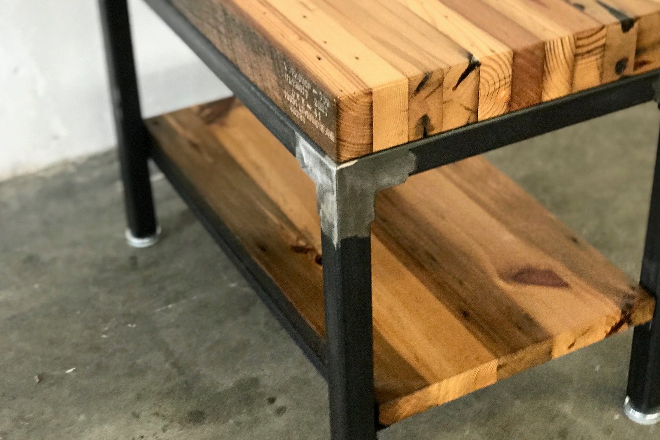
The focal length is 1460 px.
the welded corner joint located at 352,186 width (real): 0.1 m
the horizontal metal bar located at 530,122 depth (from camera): 1.7 m
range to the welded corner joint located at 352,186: 1.6 m
